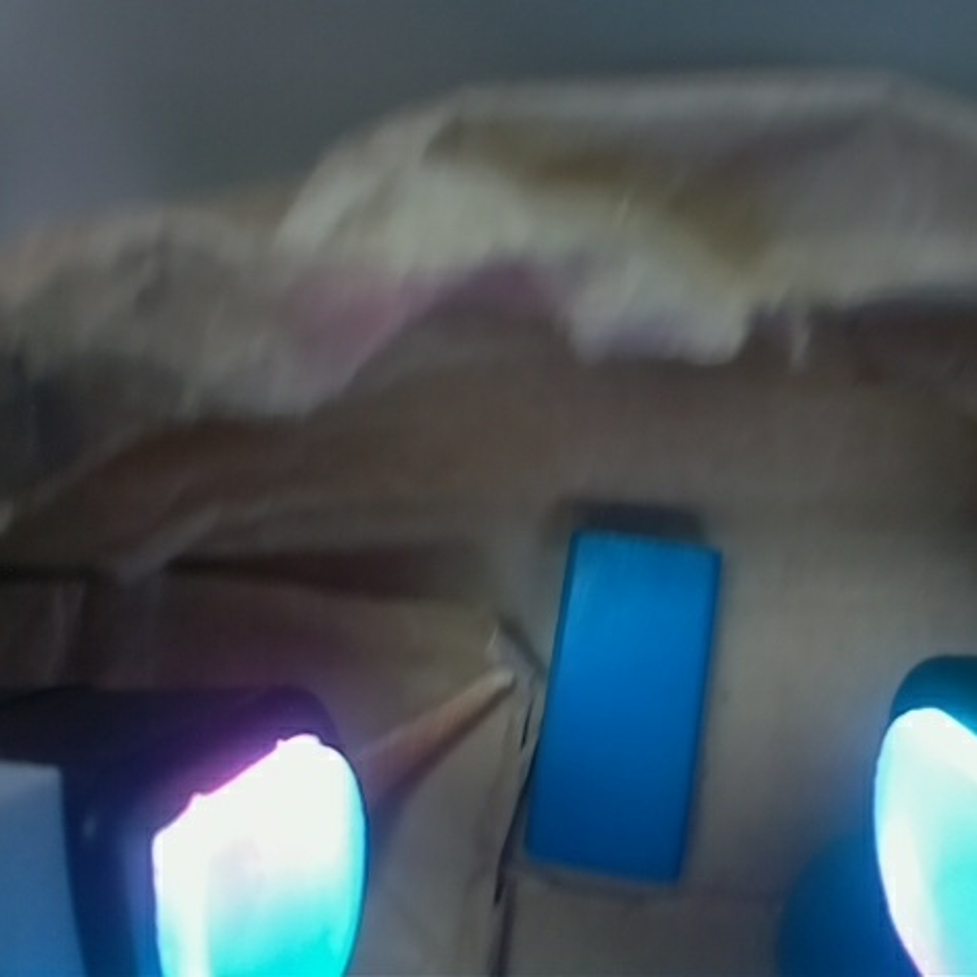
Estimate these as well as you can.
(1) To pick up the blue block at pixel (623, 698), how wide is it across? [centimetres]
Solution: 3.0
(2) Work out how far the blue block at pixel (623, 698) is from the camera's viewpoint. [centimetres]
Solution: 13.2
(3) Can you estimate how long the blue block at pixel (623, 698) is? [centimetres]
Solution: 6.6
